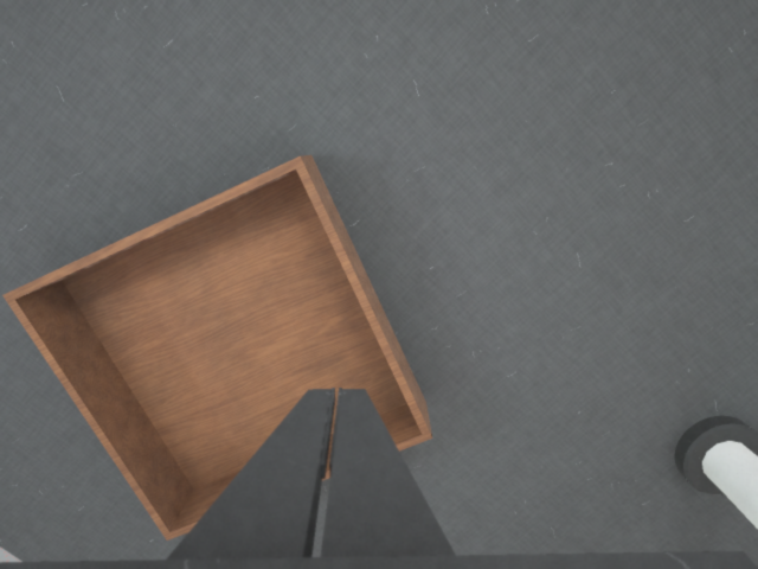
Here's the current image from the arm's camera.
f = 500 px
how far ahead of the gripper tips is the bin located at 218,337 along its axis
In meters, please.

I'd say 0.364 m.

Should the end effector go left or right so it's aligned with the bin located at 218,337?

Easy: left.

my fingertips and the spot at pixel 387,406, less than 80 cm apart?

yep

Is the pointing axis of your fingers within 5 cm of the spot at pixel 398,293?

nope

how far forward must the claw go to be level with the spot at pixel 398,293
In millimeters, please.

366 mm or so.

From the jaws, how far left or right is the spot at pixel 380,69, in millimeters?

Around 18 mm right.

